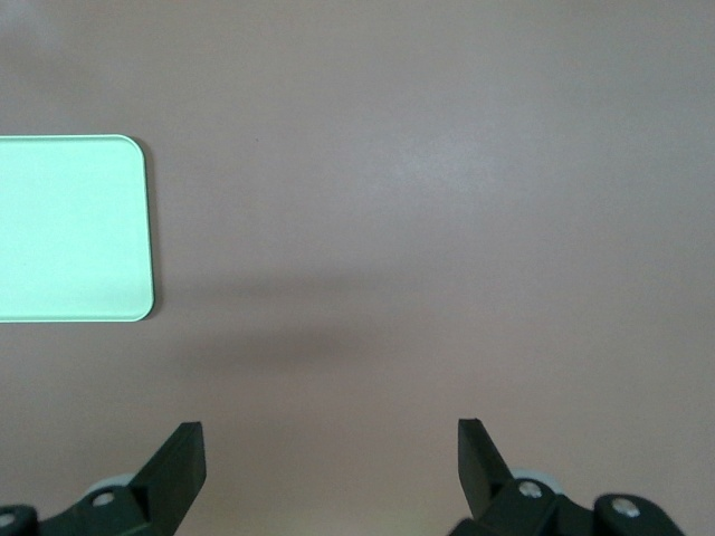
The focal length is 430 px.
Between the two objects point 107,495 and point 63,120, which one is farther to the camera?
point 63,120

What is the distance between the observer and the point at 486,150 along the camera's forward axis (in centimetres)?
59.6

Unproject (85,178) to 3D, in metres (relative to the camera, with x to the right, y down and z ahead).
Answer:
(-0.390, -0.130, 0.608)

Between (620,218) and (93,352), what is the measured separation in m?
0.792

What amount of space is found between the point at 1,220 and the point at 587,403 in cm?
89.4

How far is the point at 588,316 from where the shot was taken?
2.036 ft

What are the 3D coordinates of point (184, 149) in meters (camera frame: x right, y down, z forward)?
(-0.246, -0.170, 0.604)

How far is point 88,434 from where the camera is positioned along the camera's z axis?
0.659 meters

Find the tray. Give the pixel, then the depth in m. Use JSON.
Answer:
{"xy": [67, 229], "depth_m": 0.617}

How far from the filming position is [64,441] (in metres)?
0.661

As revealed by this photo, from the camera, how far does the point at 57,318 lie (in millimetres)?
633

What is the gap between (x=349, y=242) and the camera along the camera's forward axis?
61.6cm

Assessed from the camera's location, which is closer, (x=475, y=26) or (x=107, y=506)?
(x=107, y=506)

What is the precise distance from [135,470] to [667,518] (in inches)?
29.64

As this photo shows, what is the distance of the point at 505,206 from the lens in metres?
0.604

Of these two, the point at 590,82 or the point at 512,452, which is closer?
the point at 590,82

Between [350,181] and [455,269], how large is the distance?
0.194m

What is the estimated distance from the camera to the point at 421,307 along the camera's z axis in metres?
0.625
